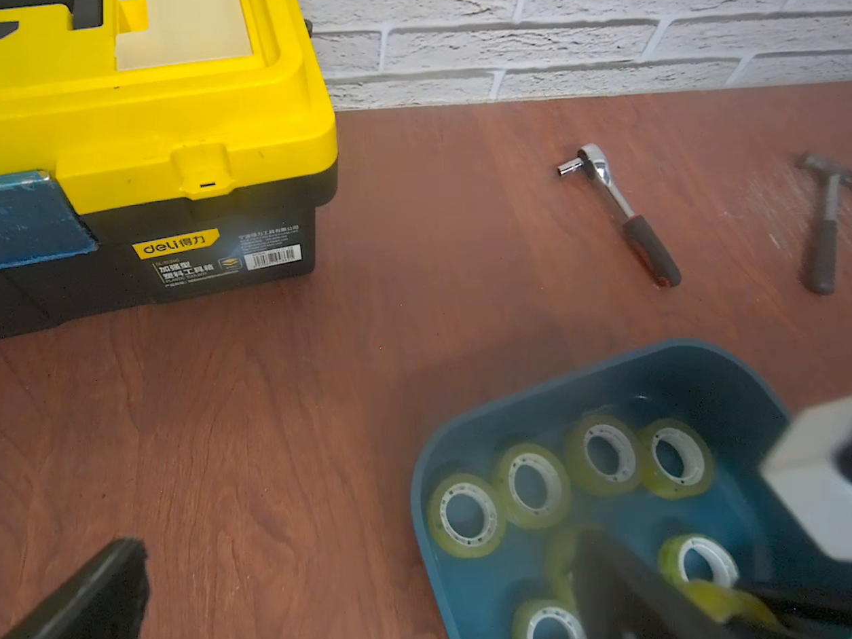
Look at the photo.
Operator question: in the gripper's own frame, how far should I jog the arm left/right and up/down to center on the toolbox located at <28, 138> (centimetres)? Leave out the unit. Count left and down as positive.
16.0, -5.0
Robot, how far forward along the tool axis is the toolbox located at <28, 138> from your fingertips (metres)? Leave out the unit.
0.162
